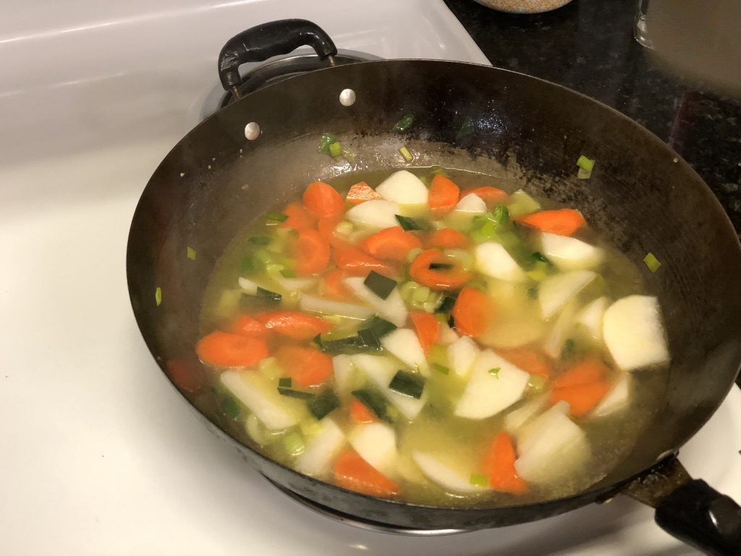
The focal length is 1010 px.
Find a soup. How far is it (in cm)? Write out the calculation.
Pixel: (433, 342)
Endpoints: (203, 312), (662, 368)
Apparent span = √((662 − 203)² + (368 − 312)²) = 462 px
True span ≈ 27.4 cm
Depth = focal length × true span ÷ apparent span = 1010 × 27.4 ÷ 462 = 59.9 cm
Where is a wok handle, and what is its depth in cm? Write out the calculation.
Pixel: (269, 46)
Endpoints: (218, 64), (322, 30)
Apparent span = √((322 − 218)² + (64 − 30)²) = 109 px
True span ≈ 7.2 cm
Depth = focal length × true span ÷ apparent span = 1010 × 7.2 ÷ 109 = 66.7 cm
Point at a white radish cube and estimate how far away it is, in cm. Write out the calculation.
Pixel: (490, 387)
Endpoints: (456, 415), (514, 365)
Apparent span = √((514 − 456)² + (415 − 365)²) = 77 px
True span ≈ 4.4 cm
Depth = focal length × true span ÷ apparent span = 1010 × 4.4 ÷ 77 = 57.7 cm
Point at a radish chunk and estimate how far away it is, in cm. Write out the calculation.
Pixel: (264, 399)
Endpoints: (221, 373), (299, 421)
Apparent span = √((299 − 221)² + (421 − 373)²) = 92 px
True span ≈ 5.1 cm
Depth = focal length × true span ÷ apparent span = 1010 × 5.1 ÷ 92 = 56.0 cm
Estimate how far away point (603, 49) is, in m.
0.797
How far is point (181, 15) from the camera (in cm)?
79.3
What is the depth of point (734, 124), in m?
0.725
